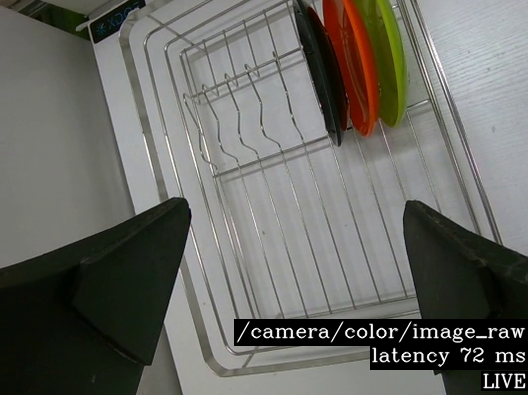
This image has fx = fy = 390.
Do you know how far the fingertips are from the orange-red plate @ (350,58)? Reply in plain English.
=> 22.2 centimeters in a straight line.
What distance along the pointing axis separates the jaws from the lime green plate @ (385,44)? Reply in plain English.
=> Something like 18.2 centimeters.
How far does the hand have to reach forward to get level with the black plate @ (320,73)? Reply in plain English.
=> 17.7 centimeters from the fingertips.
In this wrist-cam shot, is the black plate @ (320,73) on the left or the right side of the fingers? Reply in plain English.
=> Right, as far as I can tell.
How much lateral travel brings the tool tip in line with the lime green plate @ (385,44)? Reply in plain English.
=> 6.4 centimeters right, roughly.
